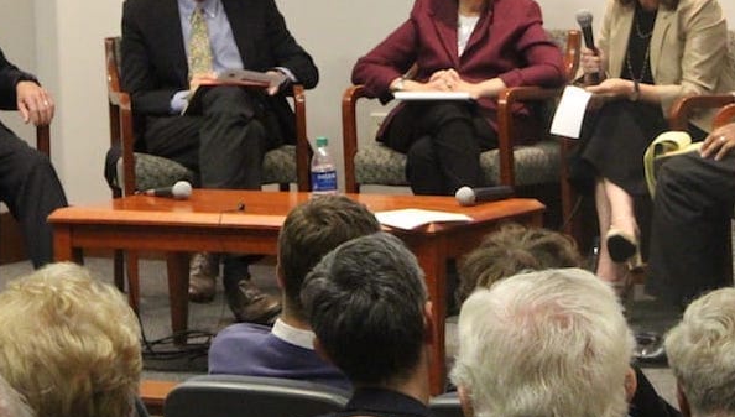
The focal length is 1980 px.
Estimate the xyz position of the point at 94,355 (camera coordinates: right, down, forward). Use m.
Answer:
(-0.31, 0.17, 2.29)

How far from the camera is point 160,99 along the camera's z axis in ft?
20.9

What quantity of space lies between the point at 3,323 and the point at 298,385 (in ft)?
2.51

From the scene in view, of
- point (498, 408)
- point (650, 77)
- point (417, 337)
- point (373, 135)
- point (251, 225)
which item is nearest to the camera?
point (498, 408)

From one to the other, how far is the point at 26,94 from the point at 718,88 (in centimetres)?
212

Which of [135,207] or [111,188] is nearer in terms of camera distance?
[135,207]

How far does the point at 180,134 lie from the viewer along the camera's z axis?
6.30 metres

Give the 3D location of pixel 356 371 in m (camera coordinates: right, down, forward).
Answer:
(-0.01, 0.22, 2.67)

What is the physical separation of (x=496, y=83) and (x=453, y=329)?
83 cm

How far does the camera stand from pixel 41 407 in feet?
7.32

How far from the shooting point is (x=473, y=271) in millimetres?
3207

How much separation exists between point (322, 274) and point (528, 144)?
3.62 metres

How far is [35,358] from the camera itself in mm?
2268

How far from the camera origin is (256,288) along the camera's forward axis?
631 cm

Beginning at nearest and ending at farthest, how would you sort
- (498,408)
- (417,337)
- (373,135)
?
(498,408)
(417,337)
(373,135)

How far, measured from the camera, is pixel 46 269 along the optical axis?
2.68 m

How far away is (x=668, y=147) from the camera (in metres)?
5.65

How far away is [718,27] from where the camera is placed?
19.7 ft

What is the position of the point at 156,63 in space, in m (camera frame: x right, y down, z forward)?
(-0.69, -0.47, 6.53)

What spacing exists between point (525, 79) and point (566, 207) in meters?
0.42

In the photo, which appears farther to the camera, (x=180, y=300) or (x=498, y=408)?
(x=180, y=300)

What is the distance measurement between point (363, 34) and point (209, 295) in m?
1.21

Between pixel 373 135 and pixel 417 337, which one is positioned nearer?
pixel 417 337
